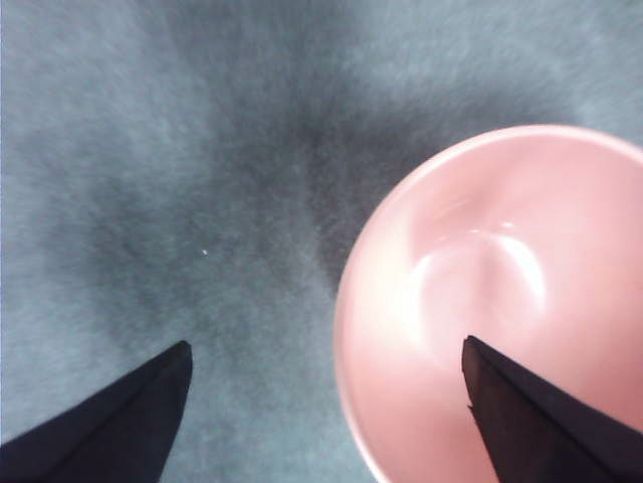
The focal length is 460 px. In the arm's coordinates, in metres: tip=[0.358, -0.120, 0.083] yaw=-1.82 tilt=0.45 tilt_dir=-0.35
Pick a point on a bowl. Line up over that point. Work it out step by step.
Bowl: pixel (507, 242)
Where the gripper would land: (331, 349)
Gap right in the picture ≈ 0.071 m
Gap up in the picture ≈ 0.034 m
Picture right, in the arm's axes = (cos(yaw), sin(yaw)) = (cos(-1.82), sin(-1.82)) = (-0.247, -0.969)
Picture up, in the arm's axes = (-sin(yaw), cos(yaw)) = (0.969, -0.247)
Move = gap right × picture right + gap up × picture up = 0.071 × (-0.247, -0.969) + 0.034 × (0.969, -0.247) = (0.015, -0.077) m
Goal = tip + move = (0.358, -0.120) + (0.015, -0.077) = (0.373, -0.197) m
Distance to move = √(0.015² + (-0.077)²) = 0.078 m
Already lined up (within 0.02 m)? 0.078 ≥ 0.02, so no
